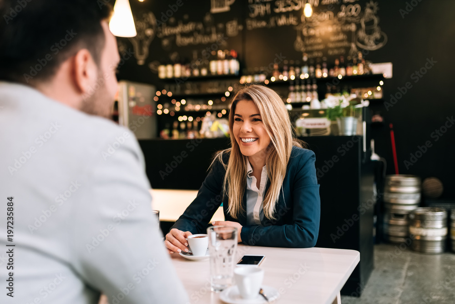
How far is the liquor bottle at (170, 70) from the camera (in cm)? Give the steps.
Edge pixels: (169, 64), (170, 78)
True size ≈ 23.6 cm
Apparent size = √((170 - 169)² + (78 - 64)²) = 14 px
Focal length ≈ 380 px
Distance from the camera = focal length · true size / apparent size = 380 · 23.6 / 14 = 640.6 cm
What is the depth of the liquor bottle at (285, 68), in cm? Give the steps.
Edge pixels: (285, 59), (285, 80)
True size ≈ 31.0 cm
Apparent size = 80 - 59 = 21 px
Distance from the camera = focal length · true size / apparent size = 380 · 31.0 / 21 = 561.0 cm
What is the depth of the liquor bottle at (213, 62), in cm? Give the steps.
Edge pixels: (213, 50), (213, 75)
True size ≈ 39.2 cm
Apparent size = 75 - 50 = 25 px
Distance from the camera = focal length · true size / apparent size = 380 · 39.2 / 25 = 595.8 cm
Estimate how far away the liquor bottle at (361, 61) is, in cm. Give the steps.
Edge pixels: (360, 51), (359, 74)
True size ≈ 31.6 cm
Apparent size = √((360 - 359)² + (74 - 51)²) = 23 px
Distance from the camera = focal length · true size / apparent size = 380 · 31.6 / 23 = 522.1 cm
